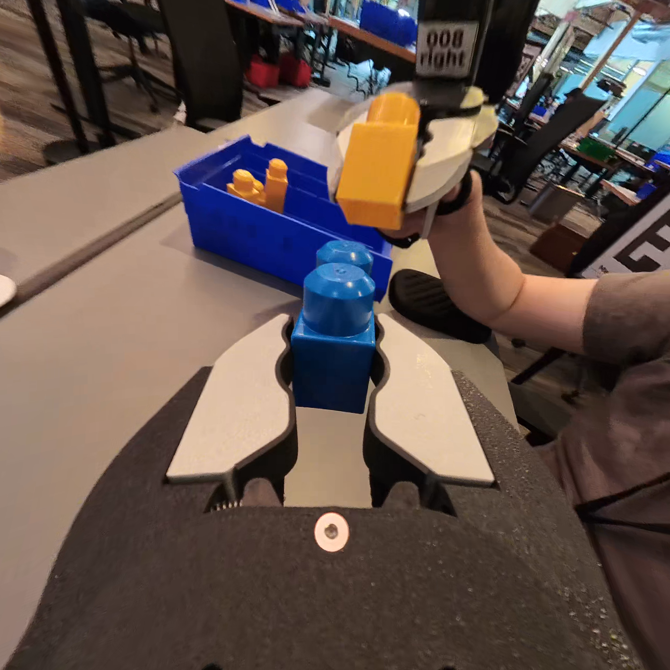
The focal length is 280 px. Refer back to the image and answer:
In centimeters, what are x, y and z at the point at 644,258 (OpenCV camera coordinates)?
(66.0, -16.4, 60.0)

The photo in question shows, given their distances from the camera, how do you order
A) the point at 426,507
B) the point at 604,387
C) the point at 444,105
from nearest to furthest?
the point at 426,507
the point at 444,105
the point at 604,387

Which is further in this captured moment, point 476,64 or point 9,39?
point 9,39

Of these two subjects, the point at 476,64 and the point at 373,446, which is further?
the point at 476,64

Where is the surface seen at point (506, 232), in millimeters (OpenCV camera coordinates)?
(1814, -1078, 2967)

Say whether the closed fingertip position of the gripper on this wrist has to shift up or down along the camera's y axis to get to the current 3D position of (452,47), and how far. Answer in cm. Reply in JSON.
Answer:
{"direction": "up", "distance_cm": 19.0}

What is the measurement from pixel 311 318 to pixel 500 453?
7.0 cm

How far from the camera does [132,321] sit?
11.93 inches

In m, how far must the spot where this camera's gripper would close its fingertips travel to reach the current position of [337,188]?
0.07

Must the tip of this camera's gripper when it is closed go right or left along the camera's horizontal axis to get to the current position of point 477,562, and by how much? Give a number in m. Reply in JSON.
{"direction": "right", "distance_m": 0.024}

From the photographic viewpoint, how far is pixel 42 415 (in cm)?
22.7

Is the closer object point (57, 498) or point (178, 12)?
point (57, 498)

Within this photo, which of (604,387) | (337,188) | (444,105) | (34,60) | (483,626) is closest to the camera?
(483,626)

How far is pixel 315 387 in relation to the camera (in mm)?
116

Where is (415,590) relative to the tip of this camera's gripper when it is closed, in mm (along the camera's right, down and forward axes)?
(13, 47, -101)

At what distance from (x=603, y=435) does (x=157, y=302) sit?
1.816 feet

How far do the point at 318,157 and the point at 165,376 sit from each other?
33.15 inches

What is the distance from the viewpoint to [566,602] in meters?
0.04

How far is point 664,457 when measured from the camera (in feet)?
0.94

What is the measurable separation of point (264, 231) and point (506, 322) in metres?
0.38

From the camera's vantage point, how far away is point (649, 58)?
14.748 ft

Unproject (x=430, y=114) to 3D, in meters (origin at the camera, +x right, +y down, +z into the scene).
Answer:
(0.065, -0.150, 0.191)

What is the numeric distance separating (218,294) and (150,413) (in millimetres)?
167

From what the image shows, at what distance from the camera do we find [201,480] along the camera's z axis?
6.1 centimetres

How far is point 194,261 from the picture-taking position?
38.8cm

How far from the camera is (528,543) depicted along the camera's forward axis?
0.05 metres

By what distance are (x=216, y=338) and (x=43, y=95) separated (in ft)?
10.08
